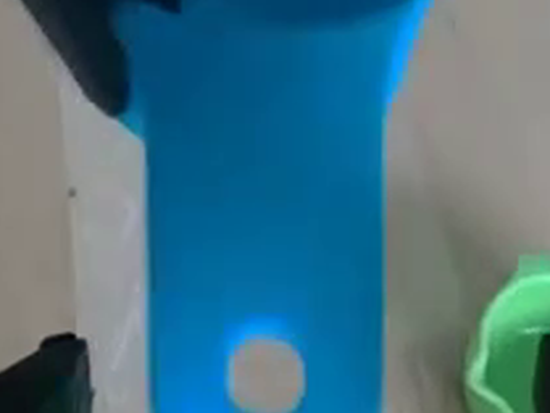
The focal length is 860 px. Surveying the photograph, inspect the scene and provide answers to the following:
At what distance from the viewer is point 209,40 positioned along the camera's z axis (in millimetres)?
136

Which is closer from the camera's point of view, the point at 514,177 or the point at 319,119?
the point at 319,119

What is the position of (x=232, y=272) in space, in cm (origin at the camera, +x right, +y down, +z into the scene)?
(-0.6, 0.9, 11.3)

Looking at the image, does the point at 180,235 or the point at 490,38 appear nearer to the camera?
the point at 180,235

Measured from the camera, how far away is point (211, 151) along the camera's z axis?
0.12m

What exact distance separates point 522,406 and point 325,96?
19.8 centimetres

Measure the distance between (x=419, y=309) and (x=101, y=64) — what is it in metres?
0.20

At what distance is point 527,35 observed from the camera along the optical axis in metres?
0.40

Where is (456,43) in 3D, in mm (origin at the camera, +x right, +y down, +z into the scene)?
(81, -74, 393)

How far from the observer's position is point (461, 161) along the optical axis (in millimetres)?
356

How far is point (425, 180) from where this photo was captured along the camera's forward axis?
0.35 meters

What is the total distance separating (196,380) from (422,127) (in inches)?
10.68

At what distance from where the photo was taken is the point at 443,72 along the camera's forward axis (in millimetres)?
381

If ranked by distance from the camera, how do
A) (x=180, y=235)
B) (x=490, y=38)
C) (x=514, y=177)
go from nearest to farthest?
(x=180, y=235)
(x=514, y=177)
(x=490, y=38)

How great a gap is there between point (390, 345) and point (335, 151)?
18.9 cm

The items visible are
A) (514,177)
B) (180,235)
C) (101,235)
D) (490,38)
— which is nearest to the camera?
(180,235)

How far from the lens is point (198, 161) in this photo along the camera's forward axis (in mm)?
122

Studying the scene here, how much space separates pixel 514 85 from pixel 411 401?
0.16 m

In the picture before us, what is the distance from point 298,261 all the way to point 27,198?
0.718ft

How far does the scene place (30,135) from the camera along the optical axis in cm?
32.7

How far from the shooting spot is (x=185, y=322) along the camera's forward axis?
0.11 meters

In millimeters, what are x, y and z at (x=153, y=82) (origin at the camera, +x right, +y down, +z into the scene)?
(-19, -19, 129)

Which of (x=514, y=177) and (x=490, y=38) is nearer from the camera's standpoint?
(x=514, y=177)
